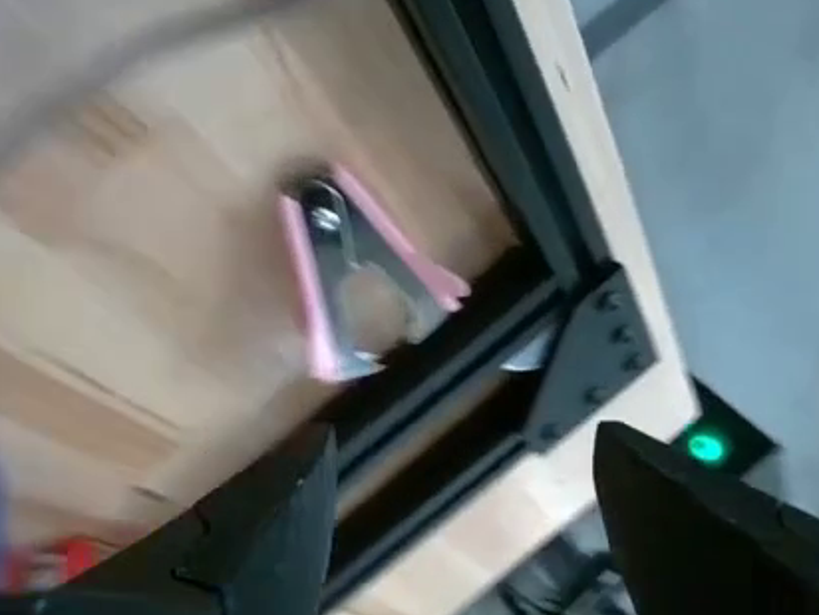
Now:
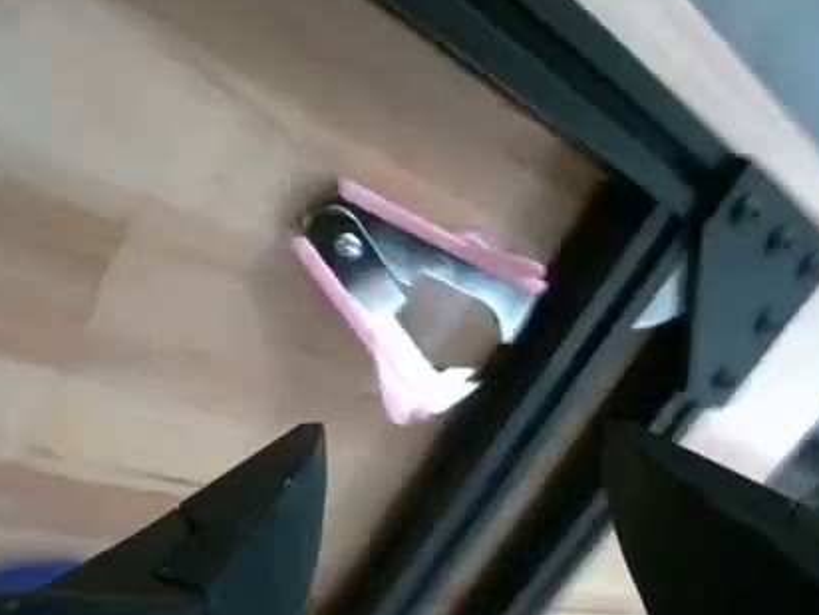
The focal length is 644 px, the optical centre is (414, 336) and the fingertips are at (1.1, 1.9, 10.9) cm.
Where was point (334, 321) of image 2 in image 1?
[284, 276]
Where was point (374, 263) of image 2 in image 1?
[334, 241]
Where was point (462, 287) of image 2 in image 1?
[396, 285]
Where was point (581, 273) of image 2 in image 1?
[480, 309]
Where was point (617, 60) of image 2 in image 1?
[566, 155]
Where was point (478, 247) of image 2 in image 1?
[422, 259]
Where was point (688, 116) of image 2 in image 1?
[593, 219]
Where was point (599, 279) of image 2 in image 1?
[492, 318]
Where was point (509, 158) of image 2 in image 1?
[456, 199]
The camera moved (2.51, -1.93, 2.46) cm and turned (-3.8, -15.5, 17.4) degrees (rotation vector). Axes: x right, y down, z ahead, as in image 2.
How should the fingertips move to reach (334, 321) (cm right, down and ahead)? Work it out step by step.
Match in image 1: (284, 276)
Lens distortion: small
Corrected for the turn = (284, 276) rotated by (3.8, 15.5, -17.4) degrees = (439, 250)
Shift in x = 439 - 334 = 105 px
Pixels from centre = 439 - 414 = 25 px
Depth = (focal length * move right - pixels from centre * move ahead) / shift = (644 * 2.51 - 25 * 2.46) / 105 = (1616.44 - 61.5) / 105 = 1554.94 / 105 = 14.8 cm
Right of the camera = (x - centre x) * depth / focal length = (334 - 414) * 14.8 / 644 = -1.8 cm
Down from the camera = (y - centre y) * depth / focal length = (321 - 336) * 14.8 / 644 = -0.3 cm
From the fingertips = (right, down, depth) - fingertips = (-1.8, -0.3, 14.8) - (1.1, 1.9, 10.9) = (-2.9, -2.2, 3.9) cm
Between the fingers? no
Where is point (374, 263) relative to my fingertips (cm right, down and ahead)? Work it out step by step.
Match in image 1: (334, 241)
Lens distortion: small
Corrected for the turn = (334, 241) rotated by (3.8, 15.5, -17.4) degrees = (475, 200)
Shift in x = 475 - 374 = 101 px
Pixels from centre = 475 - 414 = 61 px
Depth = (focal length * move right - pixels from centre * move ahead) / shift = (644 * 2.51 - 61 * 2.46) / 101 = (1616.44 - 150.06) / 101 = 1466.38 / 101 = 14.5 cm
Right of the camera = (x - centre x) * depth / focal length = (374 - 414) * 14.5 / 644 = -0.9 cm
Down from the camera = (y - centre y) * depth / focal length = (263 - 336) * 14.5 / 644 = -1.6 cm
From the fingertips = (right, down, depth) - fingertips = (-0.9, -1.6, 14.5) - (1.1, 1.9, 10.9) = (-2.0, -3.5, 3.6) cm
Between the fingers? no
